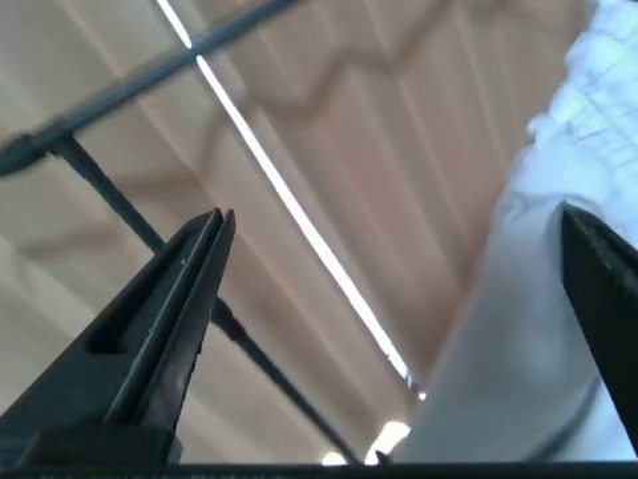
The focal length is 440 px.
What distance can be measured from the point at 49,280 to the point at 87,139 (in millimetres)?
234

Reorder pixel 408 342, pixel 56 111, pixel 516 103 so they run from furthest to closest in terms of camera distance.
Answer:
pixel 408 342 → pixel 516 103 → pixel 56 111

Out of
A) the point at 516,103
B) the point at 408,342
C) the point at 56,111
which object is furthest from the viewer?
the point at 408,342

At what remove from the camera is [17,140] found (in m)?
0.47

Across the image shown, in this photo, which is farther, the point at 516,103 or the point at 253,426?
the point at 253,426

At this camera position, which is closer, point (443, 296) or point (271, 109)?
point (271, 109)

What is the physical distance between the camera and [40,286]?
0.71 m

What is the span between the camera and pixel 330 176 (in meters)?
0.76

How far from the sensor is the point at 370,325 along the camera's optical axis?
0.93 metres

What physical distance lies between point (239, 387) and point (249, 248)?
0.33 metres

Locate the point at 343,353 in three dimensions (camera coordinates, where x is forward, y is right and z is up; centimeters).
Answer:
(99.6, 5.7, -26.0)

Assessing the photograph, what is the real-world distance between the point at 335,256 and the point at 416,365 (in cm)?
40.8

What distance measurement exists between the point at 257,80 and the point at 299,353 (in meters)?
0.58

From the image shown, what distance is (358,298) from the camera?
0.88 meters

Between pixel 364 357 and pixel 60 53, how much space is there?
30.58 inches

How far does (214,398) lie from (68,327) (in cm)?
31.3

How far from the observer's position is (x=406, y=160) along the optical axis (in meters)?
0.77

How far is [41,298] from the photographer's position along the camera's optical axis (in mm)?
727

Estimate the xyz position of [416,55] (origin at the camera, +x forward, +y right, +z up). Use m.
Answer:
(0.686, 0.157, 0.297)

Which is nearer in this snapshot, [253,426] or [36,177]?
[36,177]

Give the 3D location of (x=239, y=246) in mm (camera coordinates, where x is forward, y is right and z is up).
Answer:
(821, -144, -13)

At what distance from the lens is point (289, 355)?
3.083 feet

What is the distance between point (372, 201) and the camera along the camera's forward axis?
793 millimetres
